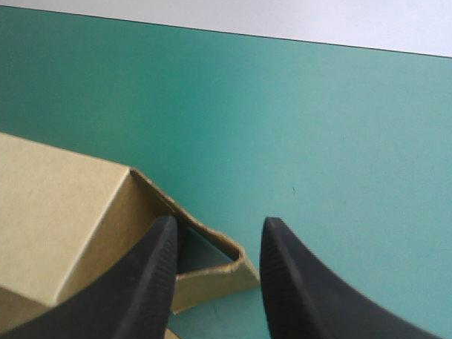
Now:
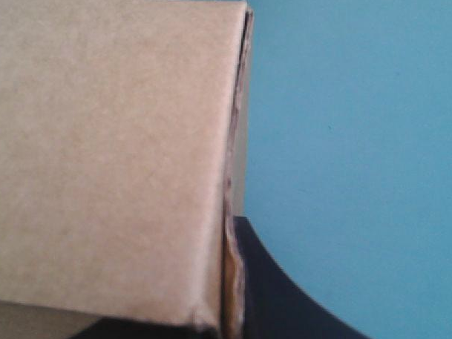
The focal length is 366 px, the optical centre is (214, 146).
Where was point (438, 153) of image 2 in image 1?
[385, 202]
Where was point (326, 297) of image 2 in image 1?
hidden
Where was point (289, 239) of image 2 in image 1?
hidden
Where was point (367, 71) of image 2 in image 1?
[322, 142]
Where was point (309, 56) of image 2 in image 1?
[275, 135]
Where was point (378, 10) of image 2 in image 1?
[327, 92]
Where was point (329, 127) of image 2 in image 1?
[295, 190]
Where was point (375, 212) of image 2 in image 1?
[337, 256]
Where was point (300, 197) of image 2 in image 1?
hidden
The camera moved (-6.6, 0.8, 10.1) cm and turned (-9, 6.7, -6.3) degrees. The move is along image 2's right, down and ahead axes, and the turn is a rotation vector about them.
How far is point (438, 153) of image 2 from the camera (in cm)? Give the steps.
Match in image 1: (385, 202)
Lens distortion: small
Without the rotation = (385, 202) rotated by (9, -6.7, 6.3) degrees = (330, 158)
Shift in x = 330 - 438 = -108 px
Pixels from centre = 330 - 214 = 116 px
Depth = (focal length * move right - pixels from centre * move ahead) / shift = (366 * (-6.6) - 116 * 10.1) / (-108) = (-2415.6 - 1171.6) / (-108) = -3587.2 / (-108) = 33.2 cm
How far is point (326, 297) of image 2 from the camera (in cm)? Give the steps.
Match in image 1: hidden, so can't triangulate
Estimated depth ≈ 30.1 cm
